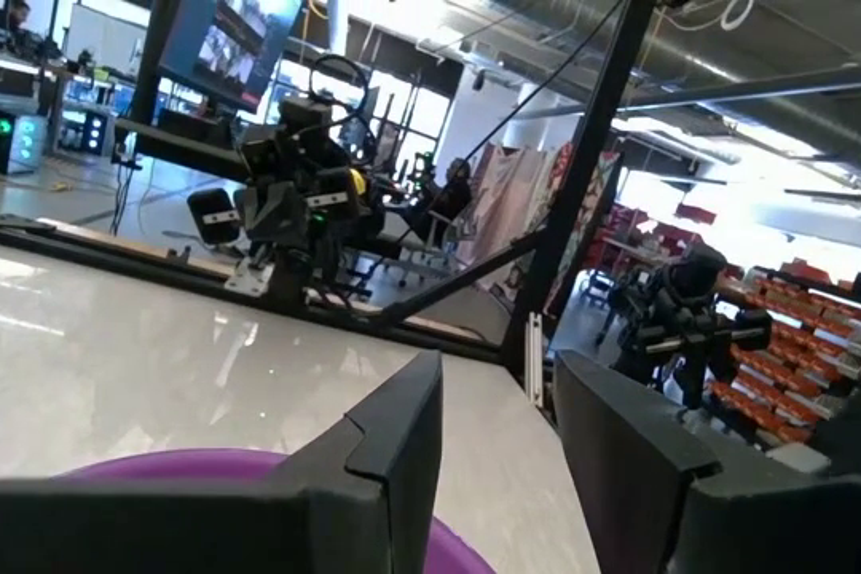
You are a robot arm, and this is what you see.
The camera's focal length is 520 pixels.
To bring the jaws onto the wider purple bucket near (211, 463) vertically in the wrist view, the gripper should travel 4.7 centimetres down.
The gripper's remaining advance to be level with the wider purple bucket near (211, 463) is 3.3 centimetres.
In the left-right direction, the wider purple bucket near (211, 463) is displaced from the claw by 8.3 centimetres to the left.
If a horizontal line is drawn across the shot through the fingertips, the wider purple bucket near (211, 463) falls below it.
